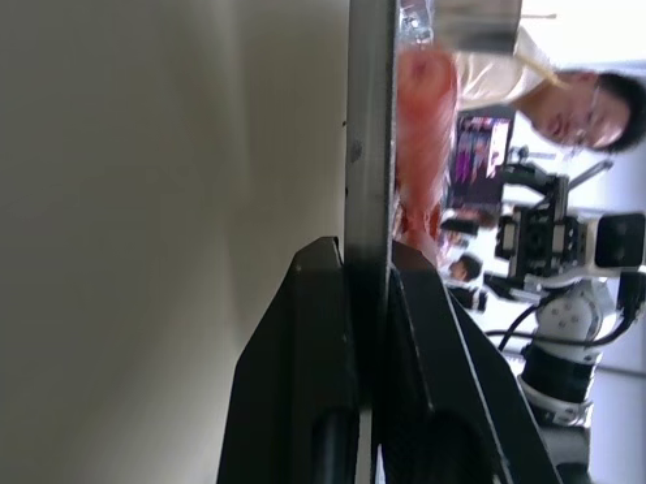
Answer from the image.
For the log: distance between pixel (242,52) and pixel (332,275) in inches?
The distance of pixel (242,52) from pixel (332,275) is about 2.1 inches.
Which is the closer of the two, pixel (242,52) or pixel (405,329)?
Between pixel (242,52) and pixel (405,329), the lens is nearest to pixel (405,329).
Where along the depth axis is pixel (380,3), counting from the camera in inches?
Pixel (380,3) appears at a camera distance of 2.8 inches.
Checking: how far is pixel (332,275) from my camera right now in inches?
Pixel (332,275) has a depth from the camera of 2.9 inches.
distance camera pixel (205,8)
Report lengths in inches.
The range from the camera to pixel (205,8) is 3.5 inches.
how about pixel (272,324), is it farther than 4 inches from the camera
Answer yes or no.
no
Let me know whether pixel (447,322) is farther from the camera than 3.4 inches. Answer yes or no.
no
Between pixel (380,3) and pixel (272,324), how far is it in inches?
The distance separating pixel (272,324) and pixel (380,3) is roughly 1.9 inches.
